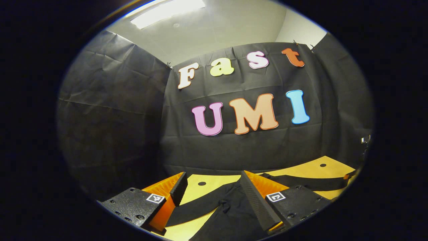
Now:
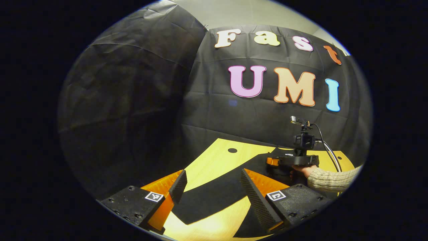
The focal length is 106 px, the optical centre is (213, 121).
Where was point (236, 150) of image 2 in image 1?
[205, 183]
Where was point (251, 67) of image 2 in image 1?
[210, 106]
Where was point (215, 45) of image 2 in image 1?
[178, 86]
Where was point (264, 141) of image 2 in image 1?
[238, 169]
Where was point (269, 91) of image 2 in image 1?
[229, 126]
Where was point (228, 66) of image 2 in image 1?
[191, 108]
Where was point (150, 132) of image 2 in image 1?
[135, 175]
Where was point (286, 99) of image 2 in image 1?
[246, 129]
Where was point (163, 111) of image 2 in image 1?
[142, 157]
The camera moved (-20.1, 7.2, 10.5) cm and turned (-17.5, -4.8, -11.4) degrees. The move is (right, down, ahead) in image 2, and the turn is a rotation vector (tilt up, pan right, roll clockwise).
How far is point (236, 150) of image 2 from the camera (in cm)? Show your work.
Same point in image 1: (205, 183)
Lens distortion: too large to triangulate
Depth ≈ 54.5 cm
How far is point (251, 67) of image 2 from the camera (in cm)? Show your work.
Same point in image 1: (210, 106)
Lens distortion: too large to triangulate
Depth ≈ 71.4 cm
